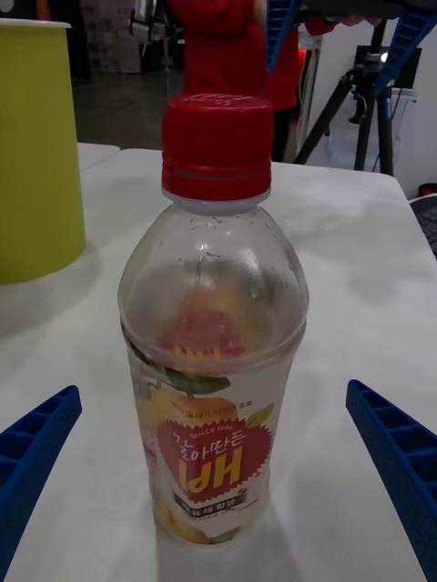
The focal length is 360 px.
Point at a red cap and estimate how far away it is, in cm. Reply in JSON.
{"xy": [223, 148], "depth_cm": 8.8}
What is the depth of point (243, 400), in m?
0.12
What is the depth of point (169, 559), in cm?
18.5
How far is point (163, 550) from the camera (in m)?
0.19
